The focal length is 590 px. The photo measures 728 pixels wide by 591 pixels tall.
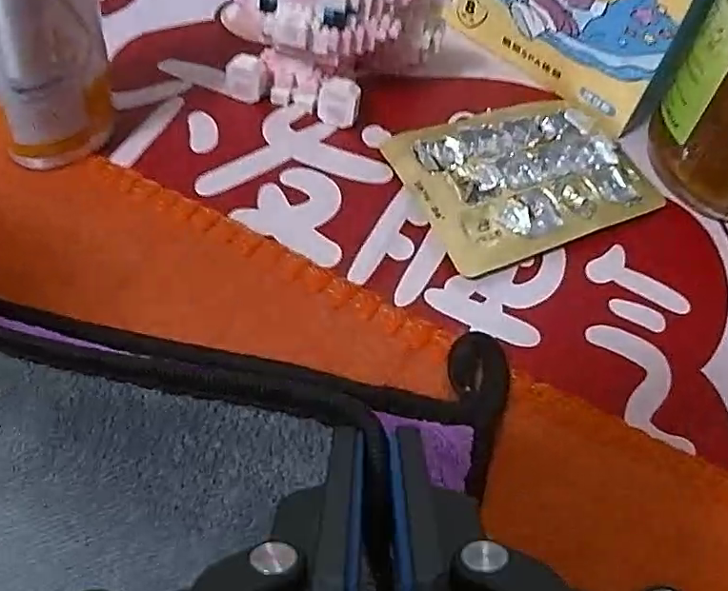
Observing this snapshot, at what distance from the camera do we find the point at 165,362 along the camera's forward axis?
156 millimetres

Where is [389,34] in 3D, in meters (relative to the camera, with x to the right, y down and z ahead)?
(0.010, -0.106, 0.220)

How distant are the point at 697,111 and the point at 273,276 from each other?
0.628ft

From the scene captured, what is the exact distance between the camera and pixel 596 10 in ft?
0.749

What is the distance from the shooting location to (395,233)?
216 millimetres

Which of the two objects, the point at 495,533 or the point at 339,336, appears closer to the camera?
the point at 495,533

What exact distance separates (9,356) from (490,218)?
0.175m

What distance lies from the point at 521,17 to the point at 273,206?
0.159 m

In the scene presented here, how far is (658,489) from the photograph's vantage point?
172 millimetres

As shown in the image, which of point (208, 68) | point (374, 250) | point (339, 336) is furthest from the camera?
point (208, 68)

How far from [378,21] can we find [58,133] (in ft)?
0.440

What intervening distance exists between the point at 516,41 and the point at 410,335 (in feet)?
0.573

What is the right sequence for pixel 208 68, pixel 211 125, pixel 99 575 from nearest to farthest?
1. pixel 99 575
2. pixel 211 125
3. pixel 208 68

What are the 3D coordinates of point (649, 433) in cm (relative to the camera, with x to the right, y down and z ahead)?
(10.0, 4.9, 18.4)

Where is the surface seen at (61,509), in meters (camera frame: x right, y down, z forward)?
(-0.081, 0.058, 0.134)

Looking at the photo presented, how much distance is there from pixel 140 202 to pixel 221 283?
5.0 centimetres

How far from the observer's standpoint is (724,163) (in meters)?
0.218

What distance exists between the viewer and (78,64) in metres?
0.185

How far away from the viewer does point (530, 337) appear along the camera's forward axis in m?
0.199

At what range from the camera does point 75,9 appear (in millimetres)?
169

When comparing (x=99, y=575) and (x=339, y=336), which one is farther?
(x=339, y=336)

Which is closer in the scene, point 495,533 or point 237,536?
point 237,536

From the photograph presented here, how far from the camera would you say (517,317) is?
20.3cm
